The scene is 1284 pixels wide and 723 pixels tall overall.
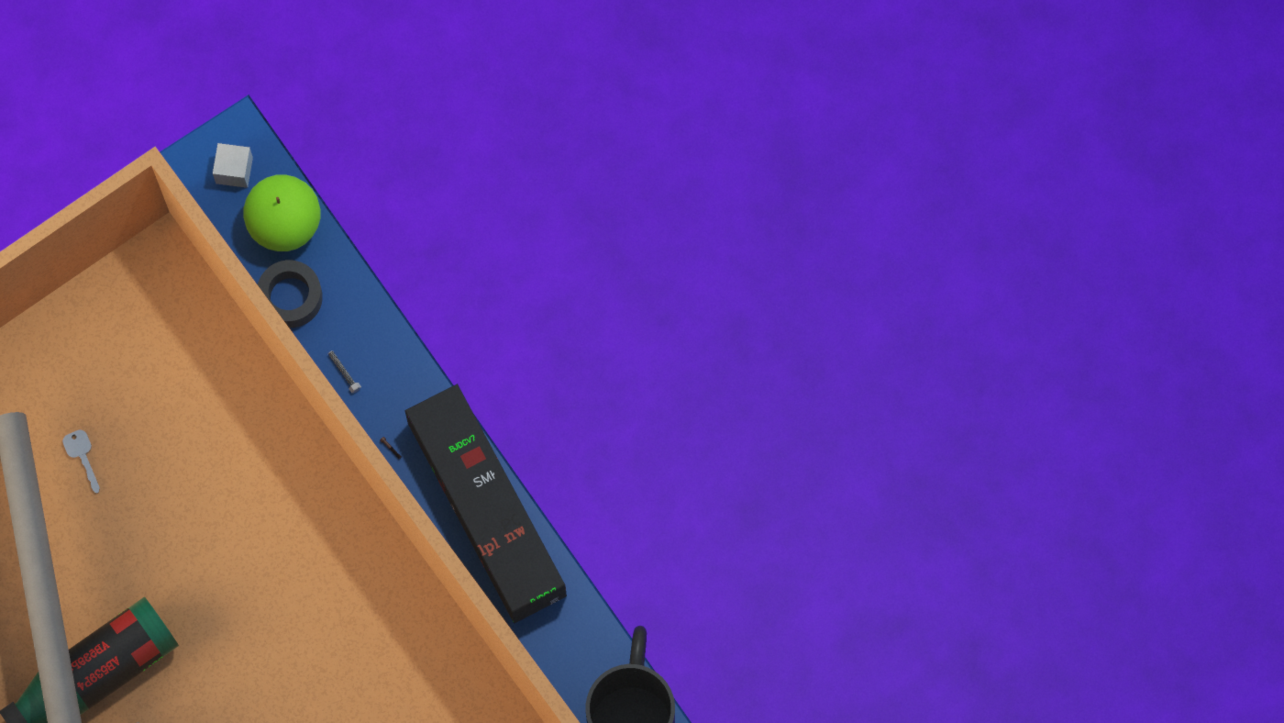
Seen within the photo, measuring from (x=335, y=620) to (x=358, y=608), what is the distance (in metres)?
0.02

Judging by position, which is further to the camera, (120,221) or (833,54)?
(833,54)

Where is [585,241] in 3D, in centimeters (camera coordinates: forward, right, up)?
(412.9, -5.7, 12.0)

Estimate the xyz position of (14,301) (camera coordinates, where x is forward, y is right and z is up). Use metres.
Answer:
(3.209, -0.491, 0.047)

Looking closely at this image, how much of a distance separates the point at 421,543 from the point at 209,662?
0.19m

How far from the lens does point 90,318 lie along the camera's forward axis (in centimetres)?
324.0

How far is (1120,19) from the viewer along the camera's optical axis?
164.90 inches

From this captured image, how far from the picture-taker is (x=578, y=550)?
13.262 feet

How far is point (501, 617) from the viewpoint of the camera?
3.05m

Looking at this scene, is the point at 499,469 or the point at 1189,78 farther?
the point at 1189,78

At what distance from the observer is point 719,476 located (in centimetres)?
406.1

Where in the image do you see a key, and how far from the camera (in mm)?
[81, 451], 3207 mm

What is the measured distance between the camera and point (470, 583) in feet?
10.04

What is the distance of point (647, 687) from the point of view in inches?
123.74

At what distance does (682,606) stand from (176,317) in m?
0.93

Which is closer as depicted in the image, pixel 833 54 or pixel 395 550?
pixel 395 550

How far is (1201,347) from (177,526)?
1294 millimetres

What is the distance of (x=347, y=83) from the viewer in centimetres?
417.6
